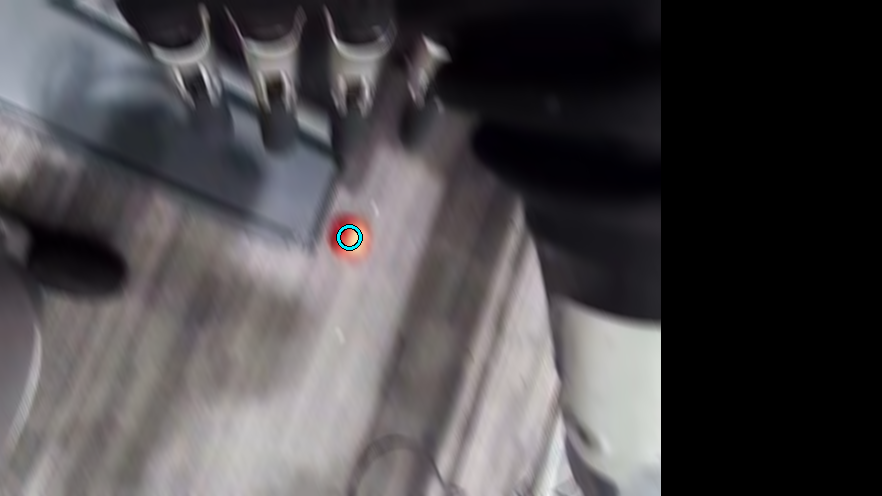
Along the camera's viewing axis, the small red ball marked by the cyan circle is 0.649 m out.
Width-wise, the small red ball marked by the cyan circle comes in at 0.064 m.
